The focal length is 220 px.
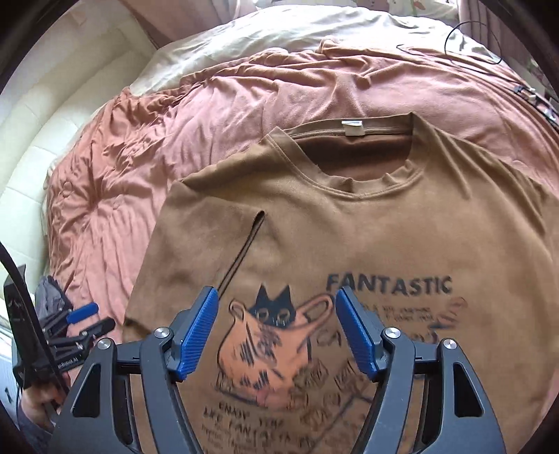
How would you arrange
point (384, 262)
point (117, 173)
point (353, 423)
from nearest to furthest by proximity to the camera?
1. point (353, 423)
2. point (384, 262)
3. point (117, 173)

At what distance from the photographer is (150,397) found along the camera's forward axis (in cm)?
5.0

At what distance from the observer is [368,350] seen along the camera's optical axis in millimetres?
74

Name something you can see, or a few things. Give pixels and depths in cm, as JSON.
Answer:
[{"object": "brown T-shirt", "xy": [384, 224], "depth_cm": 21.4}]

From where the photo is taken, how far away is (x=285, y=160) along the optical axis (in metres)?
0.253

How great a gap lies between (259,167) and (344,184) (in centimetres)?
10.3

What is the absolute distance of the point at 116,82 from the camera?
75.5 centimetres

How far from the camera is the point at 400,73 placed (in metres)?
0.284

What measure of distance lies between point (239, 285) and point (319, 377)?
126 millimetres

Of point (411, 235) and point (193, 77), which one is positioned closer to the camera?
point (411, 235)

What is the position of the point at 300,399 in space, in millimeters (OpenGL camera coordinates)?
(19, -147, -166)

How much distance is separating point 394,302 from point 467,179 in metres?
0.181

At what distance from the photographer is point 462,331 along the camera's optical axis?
0.142m

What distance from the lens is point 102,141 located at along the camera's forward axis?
514 mm

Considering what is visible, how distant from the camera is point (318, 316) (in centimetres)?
20.2

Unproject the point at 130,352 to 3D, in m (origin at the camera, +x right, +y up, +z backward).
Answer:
(-0.064, -0.049, -0.072)

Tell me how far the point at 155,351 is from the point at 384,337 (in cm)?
8.9

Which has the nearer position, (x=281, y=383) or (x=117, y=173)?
(x=281, y=383)
